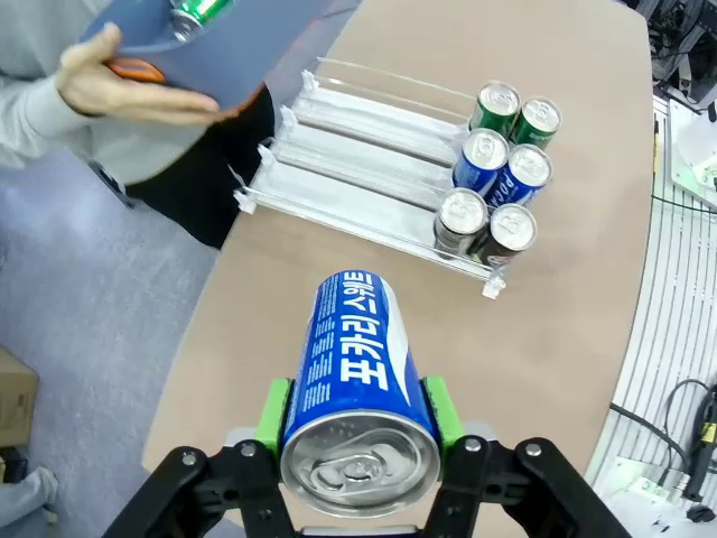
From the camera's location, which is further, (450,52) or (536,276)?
(450,52)

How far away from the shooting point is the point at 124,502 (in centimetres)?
126.4

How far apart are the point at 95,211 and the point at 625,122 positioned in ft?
6.51

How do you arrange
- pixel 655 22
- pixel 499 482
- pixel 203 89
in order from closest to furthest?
pixel 499 482 → pixel 203 89 → pixel 655 22

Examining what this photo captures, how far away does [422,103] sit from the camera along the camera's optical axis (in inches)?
23.22

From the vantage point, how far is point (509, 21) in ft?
2.05

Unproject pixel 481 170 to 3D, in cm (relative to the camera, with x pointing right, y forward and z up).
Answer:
(13.1, 41.5, 11.0)

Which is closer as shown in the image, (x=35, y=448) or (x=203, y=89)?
(x=203, y=89)

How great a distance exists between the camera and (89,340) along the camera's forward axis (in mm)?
1444

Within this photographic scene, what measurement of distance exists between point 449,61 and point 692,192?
0.60m

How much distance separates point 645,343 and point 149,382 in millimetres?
1590

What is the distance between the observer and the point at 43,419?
1365 mm

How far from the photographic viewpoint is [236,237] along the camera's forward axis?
1.834 feet

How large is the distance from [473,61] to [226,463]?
69.3 cm

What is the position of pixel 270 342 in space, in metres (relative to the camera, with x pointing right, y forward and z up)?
(-0.119, 0.523, -0.093)

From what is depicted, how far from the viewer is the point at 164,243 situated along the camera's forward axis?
1.52 meters

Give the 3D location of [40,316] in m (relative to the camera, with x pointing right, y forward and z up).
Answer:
(-1.521, 1.487, -0.210)

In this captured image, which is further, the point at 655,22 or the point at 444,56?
the point at 655,22

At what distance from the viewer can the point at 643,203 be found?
1.744 ft

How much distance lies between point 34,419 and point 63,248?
33.28 inches

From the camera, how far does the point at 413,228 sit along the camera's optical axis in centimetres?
53.7

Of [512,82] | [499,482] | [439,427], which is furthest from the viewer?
[512,82]

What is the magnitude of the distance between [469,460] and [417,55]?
0.67m
